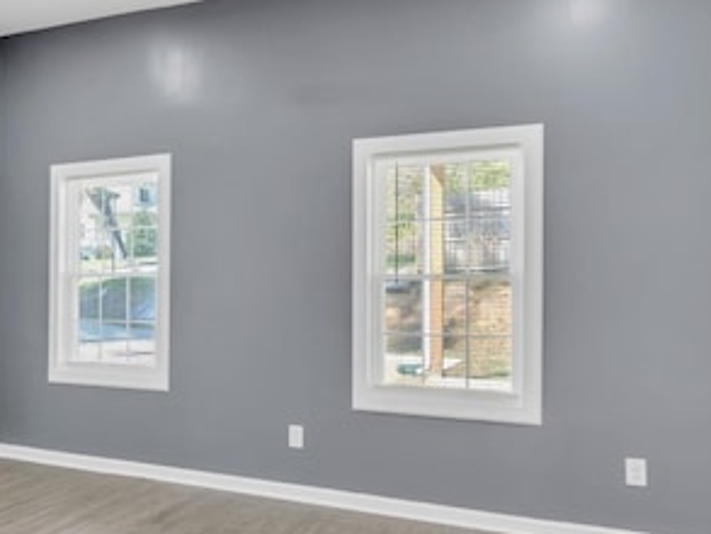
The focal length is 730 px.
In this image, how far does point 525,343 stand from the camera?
13.7 ft

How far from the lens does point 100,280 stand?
5.07 m

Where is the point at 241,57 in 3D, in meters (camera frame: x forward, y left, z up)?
(4.74, 0.76, 1.35)

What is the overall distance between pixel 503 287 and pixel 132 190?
8.38ft

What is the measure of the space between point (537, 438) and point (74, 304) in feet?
10.6

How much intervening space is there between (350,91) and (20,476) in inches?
130

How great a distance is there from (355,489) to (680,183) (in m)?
2.34

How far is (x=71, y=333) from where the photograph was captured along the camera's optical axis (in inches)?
201

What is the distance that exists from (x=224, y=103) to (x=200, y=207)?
27.2 inches

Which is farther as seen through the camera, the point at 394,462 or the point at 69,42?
the point at 69,42

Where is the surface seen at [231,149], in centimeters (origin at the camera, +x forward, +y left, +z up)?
(473, 82, 76)

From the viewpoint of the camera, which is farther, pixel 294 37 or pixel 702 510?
pixel 294 37

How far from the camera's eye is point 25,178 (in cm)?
518

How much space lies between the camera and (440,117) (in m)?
4.38

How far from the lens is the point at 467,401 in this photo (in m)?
4.24

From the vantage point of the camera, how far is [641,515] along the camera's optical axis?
3968 millimetres

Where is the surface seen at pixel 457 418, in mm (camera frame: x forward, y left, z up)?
(4232, -528, -845)

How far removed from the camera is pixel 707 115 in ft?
13.2

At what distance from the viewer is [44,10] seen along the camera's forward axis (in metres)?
4.82

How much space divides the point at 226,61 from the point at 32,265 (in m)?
2.07

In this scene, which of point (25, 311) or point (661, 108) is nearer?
point (661, 108)
